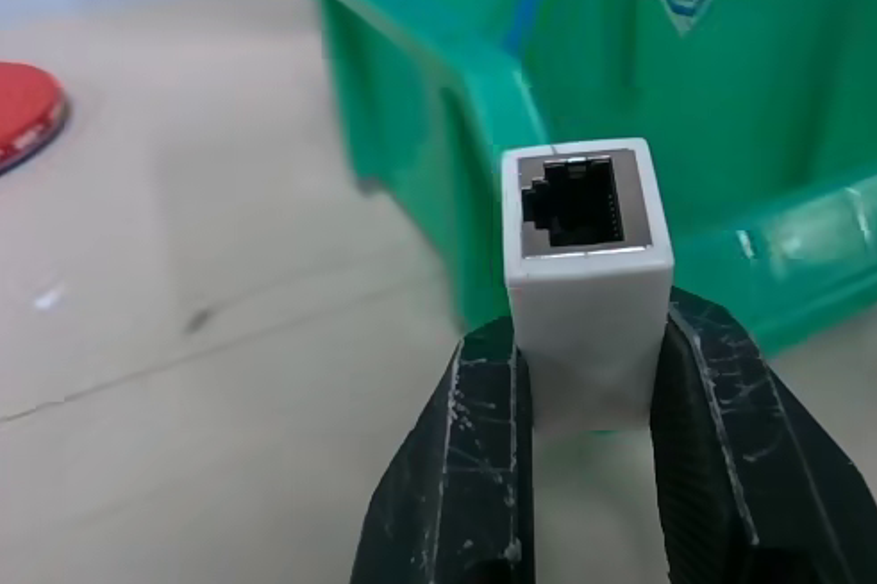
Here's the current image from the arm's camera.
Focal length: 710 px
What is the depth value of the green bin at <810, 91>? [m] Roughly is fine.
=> 0.19
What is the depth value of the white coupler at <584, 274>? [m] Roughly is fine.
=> 0.08
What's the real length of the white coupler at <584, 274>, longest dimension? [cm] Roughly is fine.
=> 4
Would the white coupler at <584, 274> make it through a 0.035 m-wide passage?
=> yes
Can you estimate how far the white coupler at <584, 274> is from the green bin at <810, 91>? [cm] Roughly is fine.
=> 14
